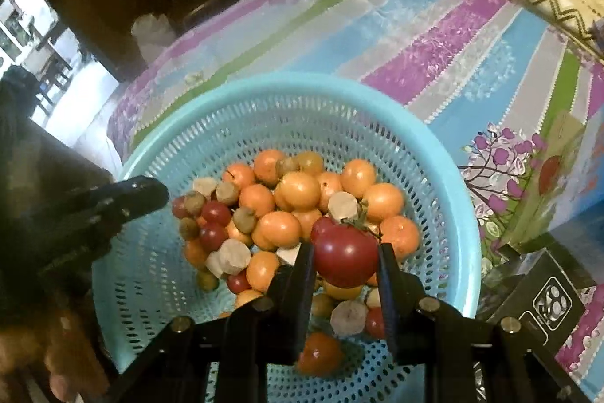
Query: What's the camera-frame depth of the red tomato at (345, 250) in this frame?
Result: Its depth is about 11 centimetres.
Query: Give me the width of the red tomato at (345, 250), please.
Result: Looks like 3 centimetres.
